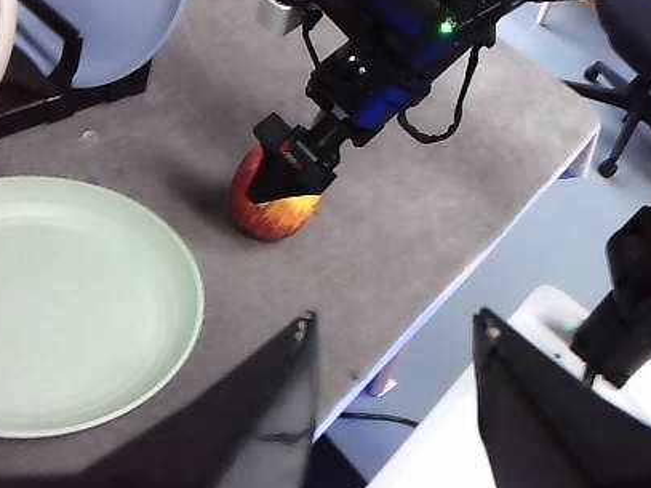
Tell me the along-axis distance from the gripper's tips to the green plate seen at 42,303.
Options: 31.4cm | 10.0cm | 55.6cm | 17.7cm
31.4cm
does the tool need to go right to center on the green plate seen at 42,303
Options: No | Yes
No
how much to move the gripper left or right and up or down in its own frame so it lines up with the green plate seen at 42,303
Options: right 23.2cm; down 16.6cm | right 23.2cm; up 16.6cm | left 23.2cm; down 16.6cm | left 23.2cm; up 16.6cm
left 23.2cm; down 16.6cm
